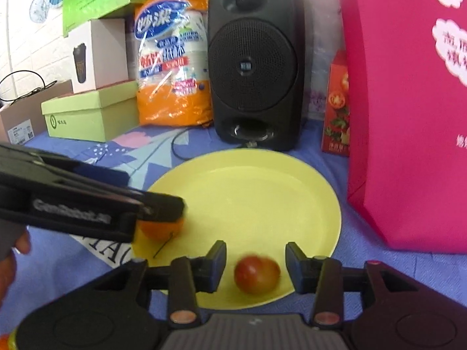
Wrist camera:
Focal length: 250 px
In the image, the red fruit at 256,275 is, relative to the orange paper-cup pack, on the right.
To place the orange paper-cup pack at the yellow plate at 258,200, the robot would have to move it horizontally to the right in the image.
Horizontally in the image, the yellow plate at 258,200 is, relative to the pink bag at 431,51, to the left.
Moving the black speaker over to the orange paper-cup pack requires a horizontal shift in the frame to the left.
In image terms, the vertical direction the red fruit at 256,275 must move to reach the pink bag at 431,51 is up.
